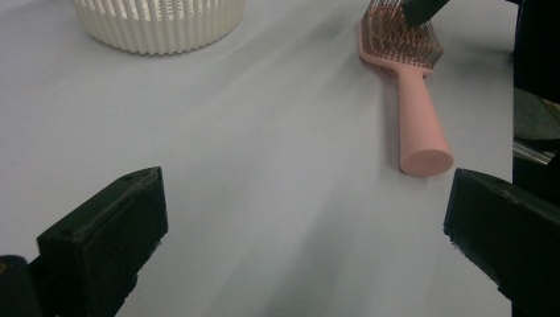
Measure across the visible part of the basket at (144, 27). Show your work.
Real span ≈ 11.7 cm
Endpoints: (85, 27), (234, 27)
Apparent span = 234 - 85 = 149 px
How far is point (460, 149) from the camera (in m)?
0.220
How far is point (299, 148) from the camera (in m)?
0.195
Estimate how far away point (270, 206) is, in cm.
16.5
